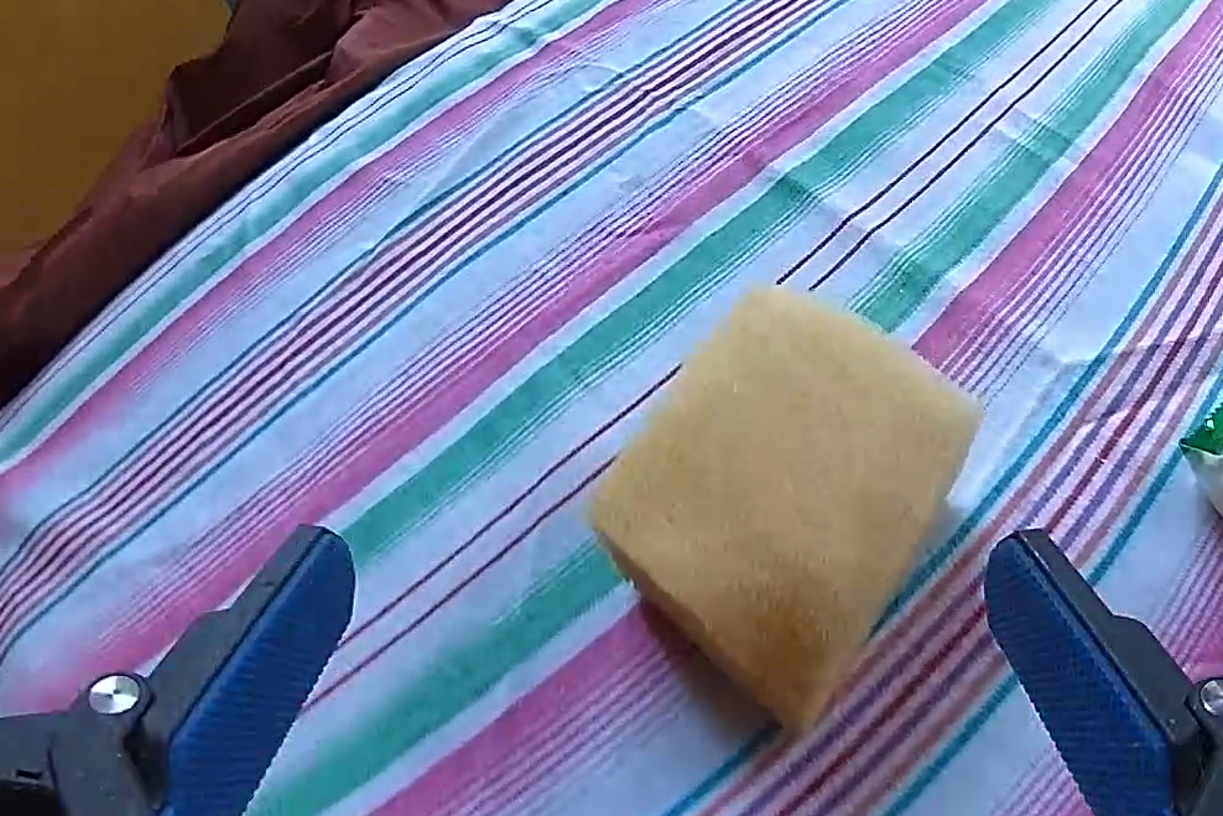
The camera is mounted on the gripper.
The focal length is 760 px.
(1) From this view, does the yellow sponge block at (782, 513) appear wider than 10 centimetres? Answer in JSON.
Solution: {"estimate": false}
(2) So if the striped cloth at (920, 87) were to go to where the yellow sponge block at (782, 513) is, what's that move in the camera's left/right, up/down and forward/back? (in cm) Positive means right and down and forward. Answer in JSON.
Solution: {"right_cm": -6, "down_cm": 11, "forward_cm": -11}
